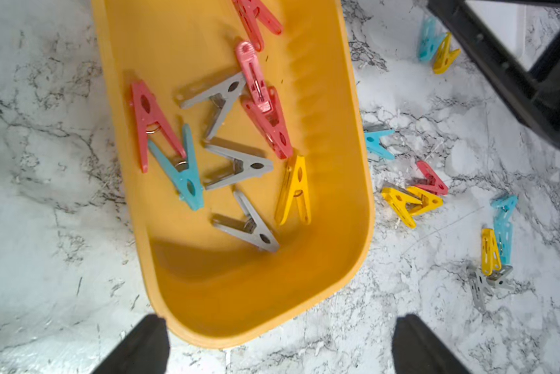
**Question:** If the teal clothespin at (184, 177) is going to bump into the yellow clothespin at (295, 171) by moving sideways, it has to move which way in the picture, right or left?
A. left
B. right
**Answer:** B.

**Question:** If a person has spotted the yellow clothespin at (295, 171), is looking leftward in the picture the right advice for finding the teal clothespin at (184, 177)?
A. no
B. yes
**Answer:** B.

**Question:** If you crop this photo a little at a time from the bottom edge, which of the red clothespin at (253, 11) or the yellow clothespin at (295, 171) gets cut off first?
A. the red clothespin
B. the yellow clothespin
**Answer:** B.

